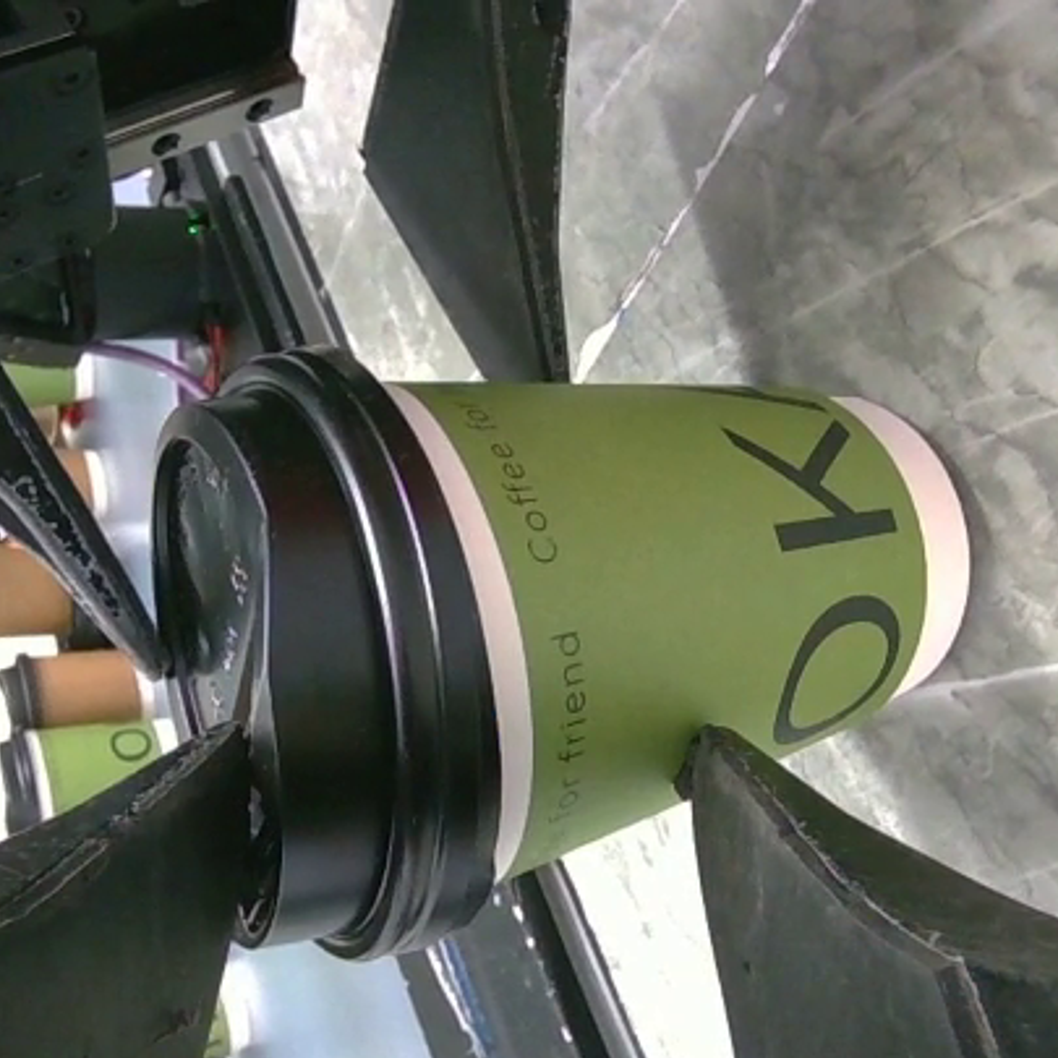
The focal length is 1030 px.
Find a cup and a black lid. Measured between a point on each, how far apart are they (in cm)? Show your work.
Cup: pixel (523, 581), depth ≈ 12.6 cm
Black lid: pixel (320, 620), depth ≈ 11.7 cm
Offset across the image ≈ 2.4 cm
Depth offset = 12.6 - 11.7 = 0.9 cm
Total distance = sqrt(offset across the image^2 + depth offset^2) = sqrt(2.4^2 + 0.9^2) = 2.6 cm
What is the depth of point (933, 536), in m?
0.166
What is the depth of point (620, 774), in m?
0.139
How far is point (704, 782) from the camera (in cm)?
13.9
